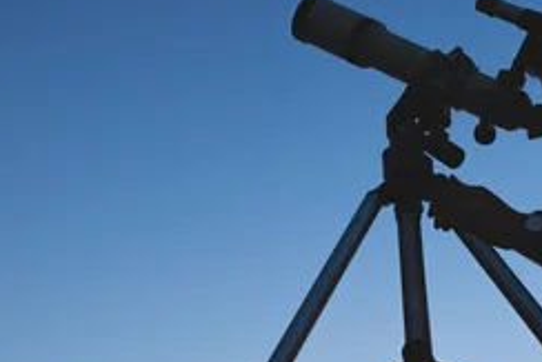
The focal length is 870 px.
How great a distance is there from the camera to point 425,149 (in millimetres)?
3884

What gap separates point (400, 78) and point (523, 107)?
65 centimetres

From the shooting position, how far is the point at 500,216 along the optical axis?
2.83m

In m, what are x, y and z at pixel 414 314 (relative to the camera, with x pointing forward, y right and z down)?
(3.99, 0.65, 0.59)

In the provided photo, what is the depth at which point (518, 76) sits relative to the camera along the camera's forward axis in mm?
3565

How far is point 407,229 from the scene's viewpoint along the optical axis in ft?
13.2

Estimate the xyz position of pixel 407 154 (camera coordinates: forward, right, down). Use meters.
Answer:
(3.84, 0.61, -0.12)

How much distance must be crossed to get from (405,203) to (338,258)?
405 millimetres

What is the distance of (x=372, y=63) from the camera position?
4242 millimetres

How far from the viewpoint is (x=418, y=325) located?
3.97 meters

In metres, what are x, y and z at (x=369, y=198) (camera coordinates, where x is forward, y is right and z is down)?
(4.01, 0.46, 0.08)

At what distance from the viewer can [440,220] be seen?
3063 millimetres

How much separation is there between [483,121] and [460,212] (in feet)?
3.62

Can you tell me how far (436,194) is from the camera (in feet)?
10.2

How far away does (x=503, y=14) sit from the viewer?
3.61 meters

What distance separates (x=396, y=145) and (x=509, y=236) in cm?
122

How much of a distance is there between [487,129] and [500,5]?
59cm
